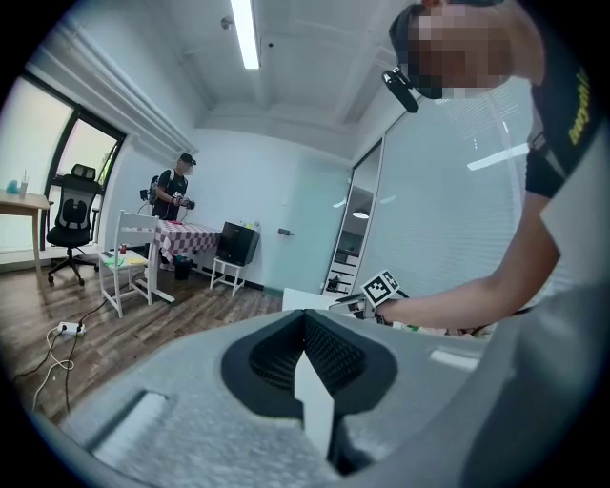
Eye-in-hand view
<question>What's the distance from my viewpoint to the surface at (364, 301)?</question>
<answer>The depth is 35.1cm.</answer>
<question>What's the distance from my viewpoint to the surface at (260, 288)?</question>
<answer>The depth is 219.3cm.</answer>
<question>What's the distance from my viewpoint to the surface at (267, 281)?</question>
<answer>The depth is 219.2cm.</answer>
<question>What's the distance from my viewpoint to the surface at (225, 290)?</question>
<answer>The depth is 185.1cm.</answer>
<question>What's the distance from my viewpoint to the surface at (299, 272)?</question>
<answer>The depth is 222.1cm.</answer>
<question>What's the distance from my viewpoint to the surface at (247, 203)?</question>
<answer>The depth is 211.8cm.</answer>
